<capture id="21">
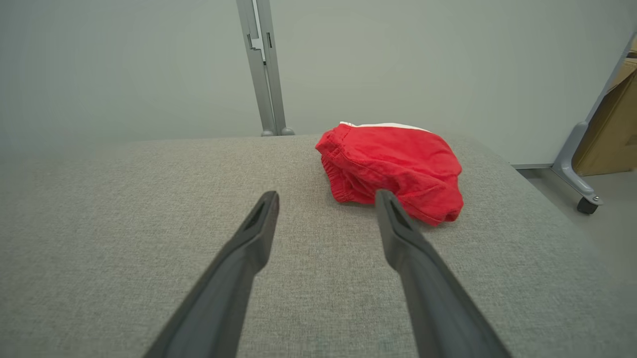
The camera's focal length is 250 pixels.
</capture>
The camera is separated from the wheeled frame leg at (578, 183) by 80.5 cm.
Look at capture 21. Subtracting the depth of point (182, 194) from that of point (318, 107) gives 40.6 cm.
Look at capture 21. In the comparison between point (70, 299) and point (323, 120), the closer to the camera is point (70, 299).
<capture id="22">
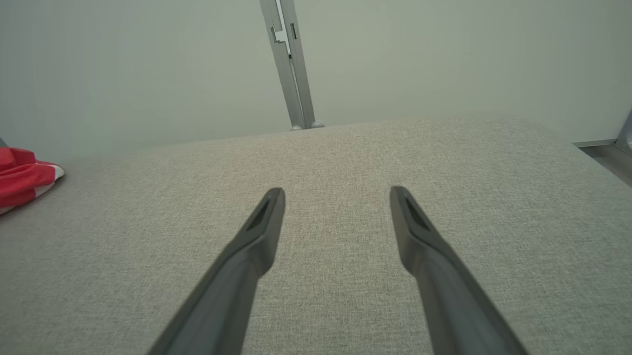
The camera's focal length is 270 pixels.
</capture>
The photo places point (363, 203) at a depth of 26.4 cm.
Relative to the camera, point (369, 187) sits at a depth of 28.4 cm.
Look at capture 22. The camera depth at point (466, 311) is 6.1 cm.
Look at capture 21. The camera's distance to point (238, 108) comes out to 68.0 cm.
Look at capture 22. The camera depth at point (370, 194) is 27.3 cm.
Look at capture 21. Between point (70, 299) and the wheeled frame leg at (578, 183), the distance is 125.3 cm.
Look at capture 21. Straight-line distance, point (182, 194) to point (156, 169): 8.6 cm.
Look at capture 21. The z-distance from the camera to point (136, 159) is 35.9 cm.
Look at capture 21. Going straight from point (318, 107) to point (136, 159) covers 45.8 cm.
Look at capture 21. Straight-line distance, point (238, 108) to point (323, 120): 24.2 cm.
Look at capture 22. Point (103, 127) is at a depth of 76.6 cm.
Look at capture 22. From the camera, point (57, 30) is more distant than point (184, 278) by 39.1 cm.
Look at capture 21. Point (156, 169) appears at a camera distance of 33.0 cm.
